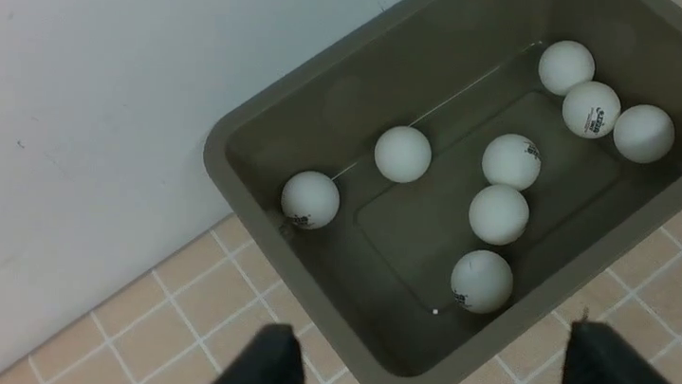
The spot at pixel [367, 366] is how far from the camera? Answer in cm.
46.3 cm
Would you say the spot at pixel [377, 210] sits under 100 cm away from the camera? (Y/N)
Y
What's the distance from my viewpoint to the spot at pixel [500, 7]? Answer in cm.
60.6 cm
Could you estimate how far the spot at pixel [101, 54] is from the camera? Answer in cm.
47.3 cm
